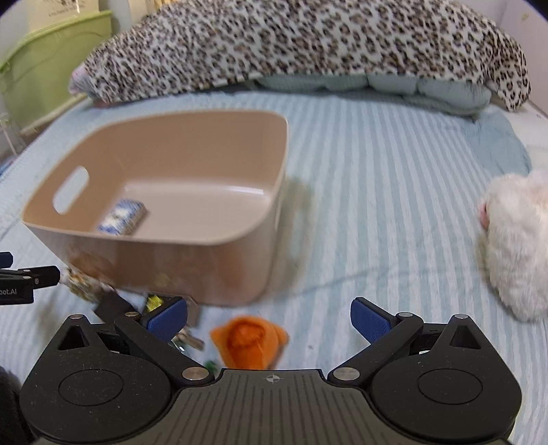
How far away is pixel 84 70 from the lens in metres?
0.592

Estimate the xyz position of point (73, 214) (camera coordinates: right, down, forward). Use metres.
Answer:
(-0.278, -0.038, 0.278)

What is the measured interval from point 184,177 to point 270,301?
23.0 cm

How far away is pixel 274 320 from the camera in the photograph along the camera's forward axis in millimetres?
227

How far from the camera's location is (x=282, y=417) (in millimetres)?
44

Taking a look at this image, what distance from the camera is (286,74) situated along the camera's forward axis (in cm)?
55.9

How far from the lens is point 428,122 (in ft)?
1.550

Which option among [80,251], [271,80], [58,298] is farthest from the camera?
[271,80]

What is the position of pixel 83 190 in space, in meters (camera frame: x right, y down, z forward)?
(-0.273, -0.074, 0.293)

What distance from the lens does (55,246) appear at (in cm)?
19.6

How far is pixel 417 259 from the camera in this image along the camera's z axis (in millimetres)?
255

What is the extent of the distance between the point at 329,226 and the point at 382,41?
0.505 metres

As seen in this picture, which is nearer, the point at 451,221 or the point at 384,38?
the point at 451,221

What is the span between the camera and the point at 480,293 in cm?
21.5

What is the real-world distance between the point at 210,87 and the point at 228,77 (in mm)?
62

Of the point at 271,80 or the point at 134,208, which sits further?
the point at 271,80

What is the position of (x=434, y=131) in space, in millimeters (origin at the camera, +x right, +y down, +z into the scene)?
(358, -241, 445)

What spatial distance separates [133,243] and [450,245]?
33.1 centimetres

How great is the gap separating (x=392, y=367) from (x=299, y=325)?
0.171 meters

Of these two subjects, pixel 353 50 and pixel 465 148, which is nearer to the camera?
pixel 465 148

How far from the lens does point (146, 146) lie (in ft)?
1.061

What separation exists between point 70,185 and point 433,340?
59.5cm

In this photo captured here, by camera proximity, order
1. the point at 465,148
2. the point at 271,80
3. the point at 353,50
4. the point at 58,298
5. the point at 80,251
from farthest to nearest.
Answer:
the point at 271,80 > the point at 353,50 > the point at 465,148 > the point at 58,298 > the point at 80,251
